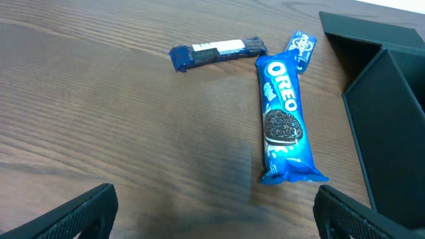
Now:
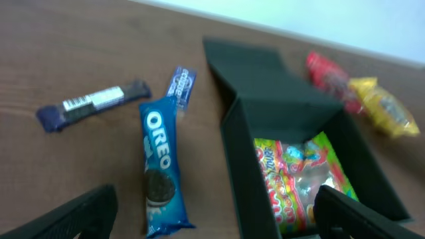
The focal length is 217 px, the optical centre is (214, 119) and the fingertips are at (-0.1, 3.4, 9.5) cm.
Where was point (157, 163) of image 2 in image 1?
[282, 105]
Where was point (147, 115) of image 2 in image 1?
[268, 64]
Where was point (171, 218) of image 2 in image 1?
[300, 158]
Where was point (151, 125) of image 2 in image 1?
[273, 73]
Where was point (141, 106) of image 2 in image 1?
[259, 59]
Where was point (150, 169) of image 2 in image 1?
[273, 110]
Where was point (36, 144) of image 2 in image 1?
[166, 78]
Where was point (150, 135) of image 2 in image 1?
[272, 81]
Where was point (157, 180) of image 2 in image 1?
[281, 120]
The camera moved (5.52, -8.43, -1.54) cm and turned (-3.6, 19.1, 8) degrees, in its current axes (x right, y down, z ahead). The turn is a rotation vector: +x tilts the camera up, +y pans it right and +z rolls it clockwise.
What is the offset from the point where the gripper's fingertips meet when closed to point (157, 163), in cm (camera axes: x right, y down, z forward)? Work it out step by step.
Match in image 1: (282, 105)
Lens distortion: small
With the camera's turn undone = (282, 105) rotated by (3.6, -19.1, -8) degrees = (205, 88)
Disparity in y = 88 - 163 = -75 px
Pixels from centre = 88 - 119 = -31 px
Depth = (focal length × move down - pixels from centre × move ahead) / disparity = (217 × (-8.43) - (-31) × (-1.54)) / (-75) = (-1829.31 - 47.74) / (-75) = -1877.05 / (-75) = 25.0 cm
Right of the camera = (x - centre x) × depth / focal length = (157 - 214) × 25.0 / 217 = -6.6 cm
Down from the camera = (y - centre y) × depth / focal length = (163 - 119) × 25.0 / 217 = 5.1 cm
From the fingertips = (right, down, depth) - fingertips = (-6.6, 5.1, 25.0) - (-0.1, 3.4, 9.5) = (-6.5, 1.7, 15.5) cm
Between the fingers? no
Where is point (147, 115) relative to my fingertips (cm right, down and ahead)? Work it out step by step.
Match in image 1: (268, 64)
Lens distortion: small
With the camera's turn undone = (268, 64) rotated by (3.6, -19.1, -8) degrees = (186, 48)
Disparity in y = 48 - 115 = -67 px
Pixels from centre = 48 - 119 = -71 px
Depth = (focal length × move down - pixels from centre × move ahead) / disparity = (217 × (-8.43) - (-71) × (-1.54)) / (-67) = (-1829.31 - 109.34) / (-67) = -1938.65 / (-67) = 28.9 cm
Right of the camera = (x - centre x) × depth / focal length = (147 - 214) × 28.9 / 217 = -8.9 cm
Down from the camera = (y - centre y) × depth / focal length = (115 - 119) × 28.9 / 217 = -0.5 cm
From the fingertips = (right, down, depth) - fingertips = (-8.9, -0.5, 28.9) - (-0.1, 3.4, 9.5) = (-8.8, -3.9, 19.4) cm
Between the fingers? no
